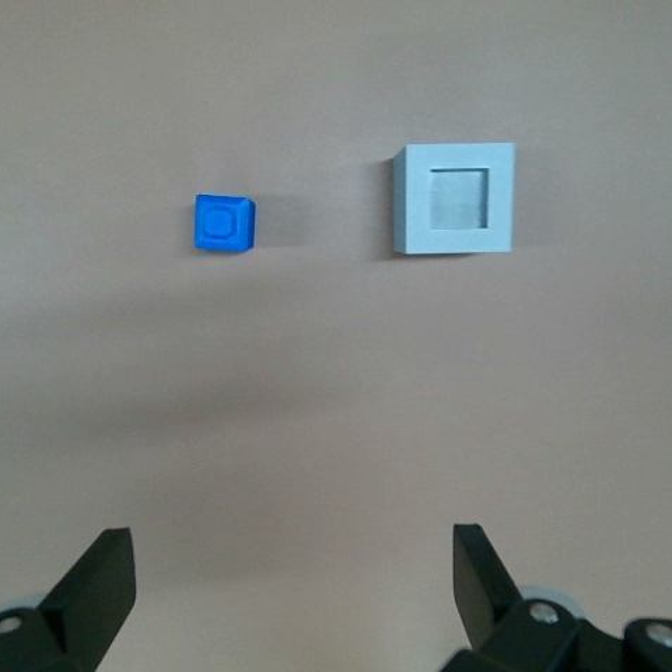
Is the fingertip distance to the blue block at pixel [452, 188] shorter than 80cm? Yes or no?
yes

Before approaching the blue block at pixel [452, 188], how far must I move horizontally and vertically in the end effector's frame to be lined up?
right: 11.1cm, up: 14.0cm

